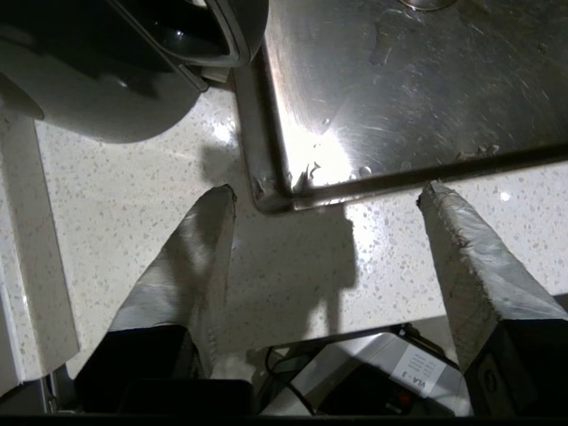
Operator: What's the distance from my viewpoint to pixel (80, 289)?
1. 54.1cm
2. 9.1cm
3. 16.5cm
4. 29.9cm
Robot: 4.
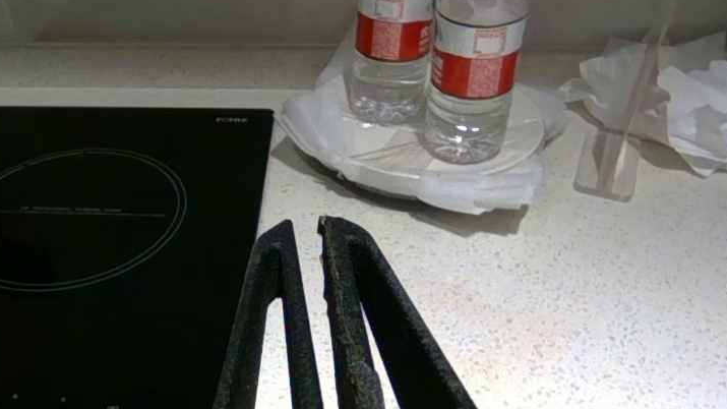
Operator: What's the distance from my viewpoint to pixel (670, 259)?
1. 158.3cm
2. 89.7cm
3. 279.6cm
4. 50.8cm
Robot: 4.
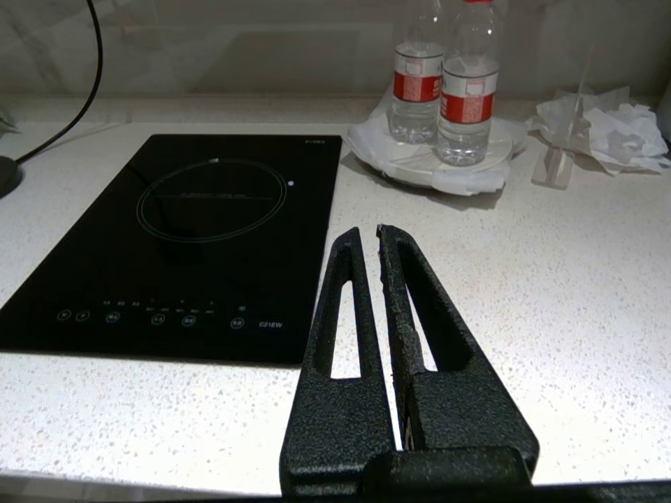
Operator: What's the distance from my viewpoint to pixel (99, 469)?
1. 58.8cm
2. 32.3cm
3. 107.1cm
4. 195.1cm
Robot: 2.
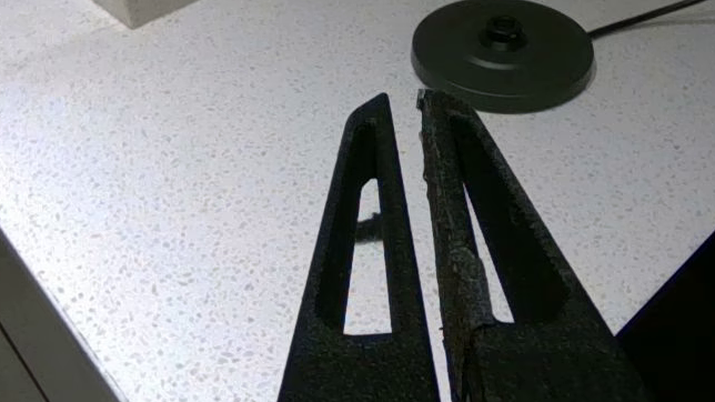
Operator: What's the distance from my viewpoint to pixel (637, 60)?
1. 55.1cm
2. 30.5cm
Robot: 1.
